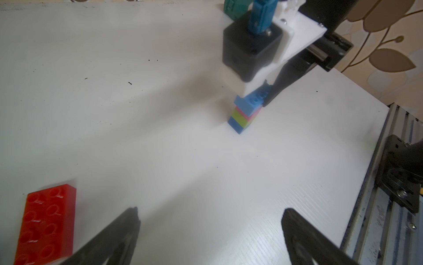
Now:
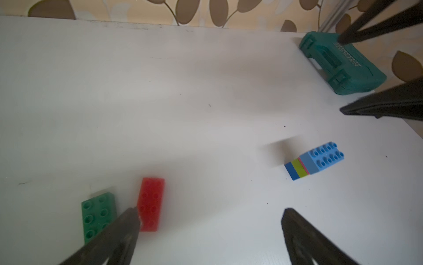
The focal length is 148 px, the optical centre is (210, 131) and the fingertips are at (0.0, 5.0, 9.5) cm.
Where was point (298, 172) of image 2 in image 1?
[240, 122]
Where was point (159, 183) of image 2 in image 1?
[57, 192]
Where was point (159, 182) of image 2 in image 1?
[56, 190]
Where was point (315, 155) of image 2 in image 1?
[254, 102]
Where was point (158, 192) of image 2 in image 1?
[57, 204]
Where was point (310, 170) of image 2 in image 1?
[250, 115]
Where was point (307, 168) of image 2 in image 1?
[247, 115]
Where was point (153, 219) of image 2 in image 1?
[51, 243]
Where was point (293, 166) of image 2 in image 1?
[234, 118]
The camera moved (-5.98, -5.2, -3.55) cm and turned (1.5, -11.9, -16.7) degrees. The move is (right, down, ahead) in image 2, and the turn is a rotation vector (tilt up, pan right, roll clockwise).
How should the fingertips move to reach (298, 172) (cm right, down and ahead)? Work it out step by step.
Match in image 1: (240, 122)
Lens distortion: small, but non-square pixels can throw off triangulation
Depth ≈ 27.1 cm
Right of the camera ≈ 16.2 cm
Down from the camera ≈ 6.9 cm
Offset = (right, down, depth) − fingertips = (16.2, 6.9, 27.1) − (0.0, 5.0, 9.5) = (16.2, 1.9, 17.6) cm
Between the fingers? no
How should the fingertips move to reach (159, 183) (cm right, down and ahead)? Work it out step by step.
Match in image 1: (57, 192)
Lens distortion: small
Corrected for the turn = (57, 192) rotated by (-1.5, 11.9, 16.7) degrees = (100, 151)
Parallax in x = 100 − 159 = -59 px
Pixels from centre = 100 − 210 = -110 px
Depth = (focal length × move right − pixels from centre × move ahead) / parallax = (148 × (-5.98) − (-110) × (-3.55)) / (-59) = (-885.04 − 390.5) / (-59) = -1275.54 / (-59) = 21.6 cm
Right of the camera ≈ -7.5 cm
Down from the camera ≈ 7.1 cm
Offset = (right, down, depth) − fingertips = (-7.5, 7.1, 21.6) − (0.0, 5.0, 9.5) = (-7.5, 2.1, 12.1) cm
Between the fingers? no
